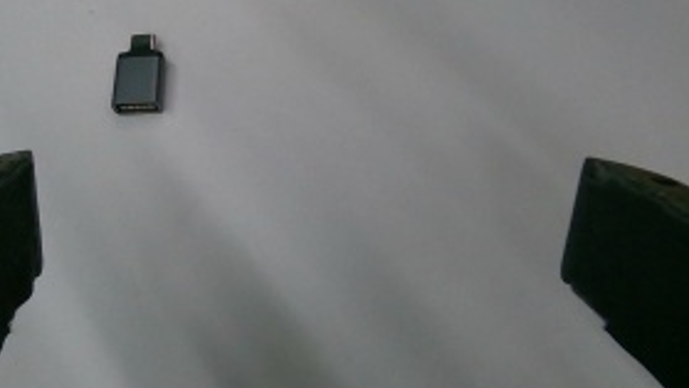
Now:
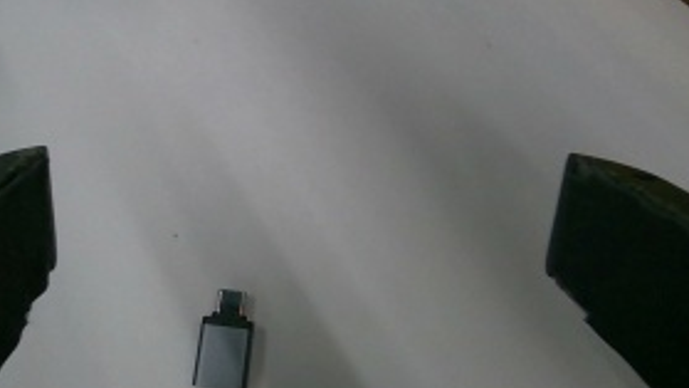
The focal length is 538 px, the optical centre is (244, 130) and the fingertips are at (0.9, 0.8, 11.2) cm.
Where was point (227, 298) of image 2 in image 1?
[137, 41]
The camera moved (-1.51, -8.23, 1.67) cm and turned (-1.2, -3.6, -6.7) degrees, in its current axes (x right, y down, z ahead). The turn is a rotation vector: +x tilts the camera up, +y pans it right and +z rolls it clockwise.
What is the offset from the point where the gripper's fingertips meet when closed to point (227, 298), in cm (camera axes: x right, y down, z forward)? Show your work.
Same point in image 1: (137, 41)
Lens distortion: small
Corrected for the turn = (137, 41) rotated by (1.2, 3.6, 6.7) degrees = (183, 20)
Parallax in y = 20 - 298 = -278 px
Pixels from centre = 20 - 130 = -110 px
Depth = (focal length * move down - pixels from centre * move ahead) / parallax = (538 * (-8.23) - (-110) * 1.67) / (-278) = (-4427.74 - (-183.7)) / (-278) = -4244.04 / (-278) = 15.3 cm
Right of the camera = (x - centre x) * depth / focal length = (227 - 244) * 15.3 / 538 = -0.5 cm
Down from the camera = (y - centre y) * depth / focal length = (298 - 130) * 15.3 / 538 = 4.8 cm
Offset = (right, down, depth) - fingertips = (-0.5, 4.8, 15.3) - (0.9, 0.8, 11.2) = (-1.4, 4.0, 4.1) cm
Between the fingers? no
